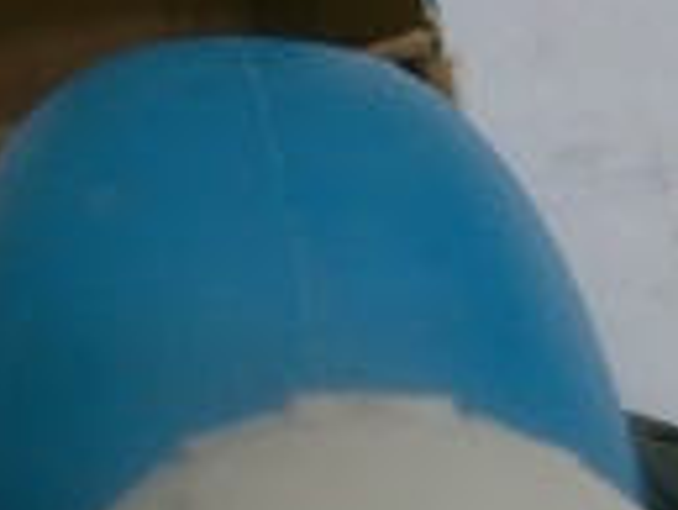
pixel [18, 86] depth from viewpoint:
0.35 metres
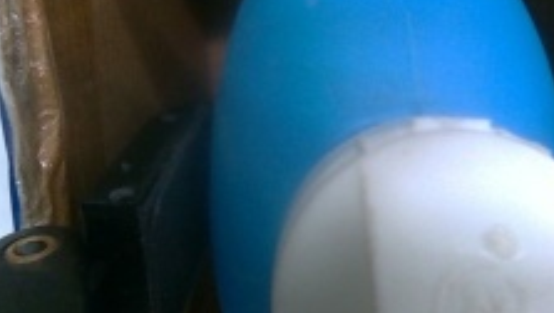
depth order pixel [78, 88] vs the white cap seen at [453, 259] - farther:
pixel [78, 88]
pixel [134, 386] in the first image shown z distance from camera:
0.07 metres
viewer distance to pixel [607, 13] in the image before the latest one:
0.39 metres
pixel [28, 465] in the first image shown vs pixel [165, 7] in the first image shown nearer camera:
pixel [28, 465] in the first image shown
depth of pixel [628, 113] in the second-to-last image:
0.39 metres
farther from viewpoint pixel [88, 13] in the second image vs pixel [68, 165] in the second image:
pixel [88, 13] in the second image
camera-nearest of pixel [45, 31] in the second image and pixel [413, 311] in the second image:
pixel [413, 311] in the second image
